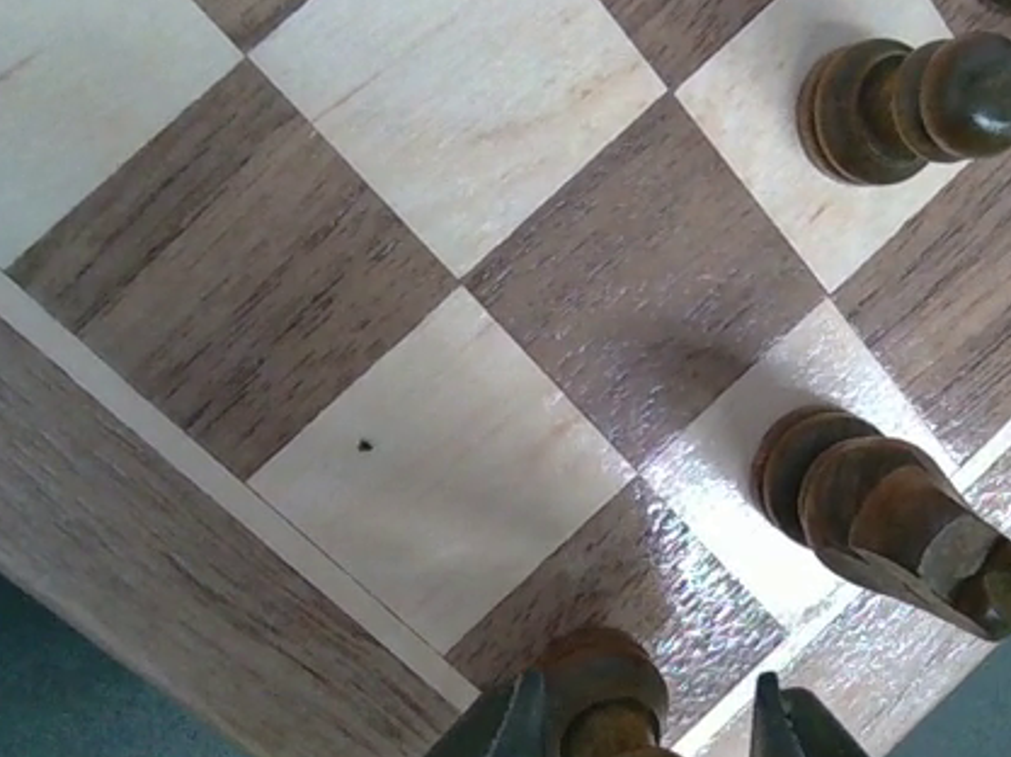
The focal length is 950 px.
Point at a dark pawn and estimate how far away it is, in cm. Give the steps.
Location: (888, 107)
Edge pixels: (915, 49), (921, 166)
Size in pixels = √((921 - 915)² + (166 - 49)²) = 117 px
True size ≈ 1.1 cm
Depth = focal length · true size / size in pixels = 950 · 1.1 / 117 = 8.9 cm
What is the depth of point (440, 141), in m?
0.10
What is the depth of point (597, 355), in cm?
10.6
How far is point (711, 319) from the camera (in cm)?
10.9
